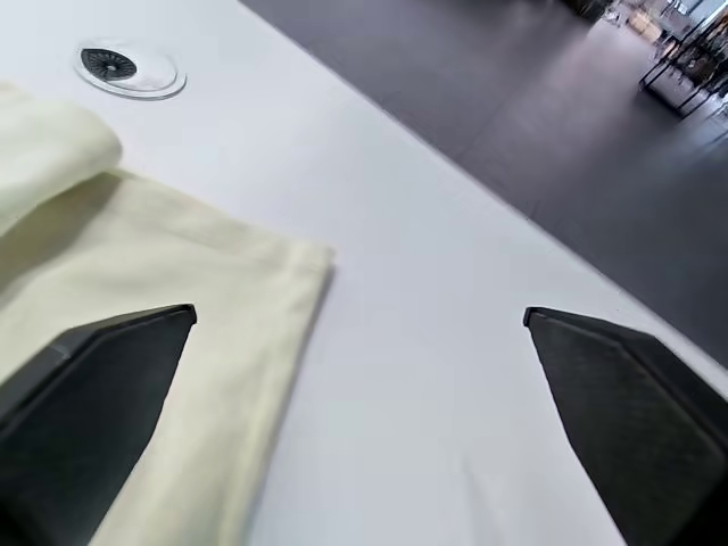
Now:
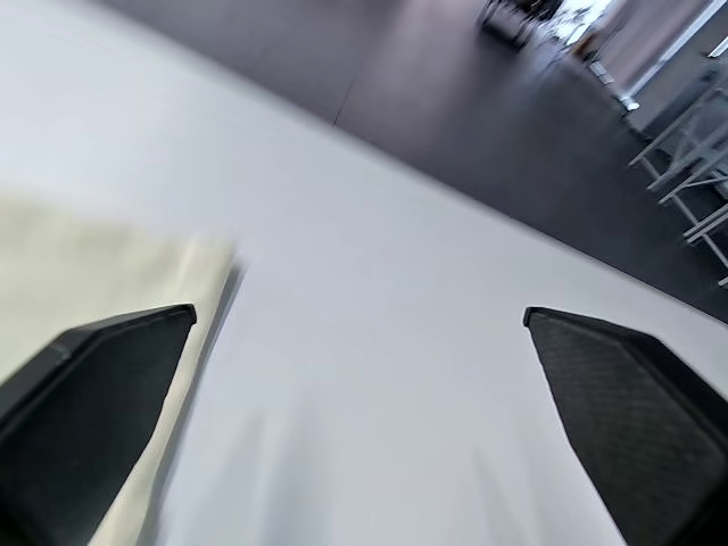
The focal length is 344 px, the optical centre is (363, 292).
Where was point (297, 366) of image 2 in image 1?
[412, 405]
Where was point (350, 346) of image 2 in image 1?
[461, 401]
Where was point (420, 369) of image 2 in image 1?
[523, 445]
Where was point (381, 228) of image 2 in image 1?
[509, 291]
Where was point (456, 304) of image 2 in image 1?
hidden
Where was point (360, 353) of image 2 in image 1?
[468, 410]
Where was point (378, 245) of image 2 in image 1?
[503, 307]
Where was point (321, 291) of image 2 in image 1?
[444, 340]
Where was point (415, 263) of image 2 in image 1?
hidden
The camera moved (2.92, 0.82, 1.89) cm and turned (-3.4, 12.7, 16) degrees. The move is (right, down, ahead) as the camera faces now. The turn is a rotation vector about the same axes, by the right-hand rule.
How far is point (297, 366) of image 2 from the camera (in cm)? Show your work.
Match in image 1: (412, 405)
Lens distortion: small
With the camera's turn undone = (412, 405) rotated by (3.4, -12.7, -16) degrees = (362, 375)
Disparity in x = 362 - 297 = 65 px
Pixels from centre = 362 - 363 = -1 px
Depth = (focal length * move right - pixels from centre * move ahead) / disparity = (344 * 2.92 - (-1) * 1.89) / 65 = (1004.48 - (-1.89)) / 65 = 1006.37 / 65 = 15.5 cm
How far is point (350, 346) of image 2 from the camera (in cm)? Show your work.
Match in image 1: (461, 401)
Lens distortion: small
With the camera's turn undone = (461, 401) rotated by (3.4, -12.7, -16) degrees = (404, 356)
Disparity in x = 404 - 350 = 54 px
Pixels from centre = 404 - 363 = 41 px
Depth = (focal length * move right - pixels from centre * move ahead) / disparity = (344 * 2.92 - 41 * 1.89) / 54 = (1004.48 - 77.49) / 54 = 926.99 / 54 = 17.2 cm
